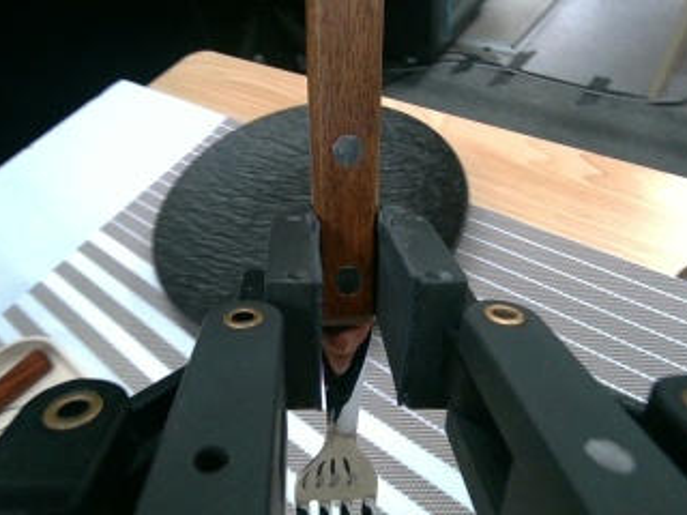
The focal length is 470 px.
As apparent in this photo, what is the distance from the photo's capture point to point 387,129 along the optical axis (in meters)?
0.343

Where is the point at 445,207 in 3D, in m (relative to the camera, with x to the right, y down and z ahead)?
(0.061, -0.031, 0.288)

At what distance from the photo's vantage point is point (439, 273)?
0.077 meters

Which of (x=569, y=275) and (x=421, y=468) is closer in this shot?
(x=421, y=468)

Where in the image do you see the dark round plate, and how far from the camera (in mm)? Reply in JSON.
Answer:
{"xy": [224, 215], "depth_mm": 326}

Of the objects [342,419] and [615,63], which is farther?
[615,63]

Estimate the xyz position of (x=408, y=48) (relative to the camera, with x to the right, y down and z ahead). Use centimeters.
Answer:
(19.1, -62.0, 139.2)

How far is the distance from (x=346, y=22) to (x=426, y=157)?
0.780 feet

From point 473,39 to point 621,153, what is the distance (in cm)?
68.7

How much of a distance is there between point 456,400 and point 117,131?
449 mm

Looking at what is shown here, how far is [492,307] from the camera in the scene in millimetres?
72

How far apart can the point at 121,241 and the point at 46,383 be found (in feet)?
0.373

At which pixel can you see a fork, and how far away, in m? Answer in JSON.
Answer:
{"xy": [344, 129], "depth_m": 0.086}

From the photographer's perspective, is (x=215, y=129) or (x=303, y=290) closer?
(x=303, y=290)

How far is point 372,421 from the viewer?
0.237 m

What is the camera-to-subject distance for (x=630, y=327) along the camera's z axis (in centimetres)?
24.8

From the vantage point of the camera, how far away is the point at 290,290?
72mm

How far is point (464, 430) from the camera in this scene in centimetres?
7.5

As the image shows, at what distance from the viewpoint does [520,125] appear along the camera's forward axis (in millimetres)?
1342
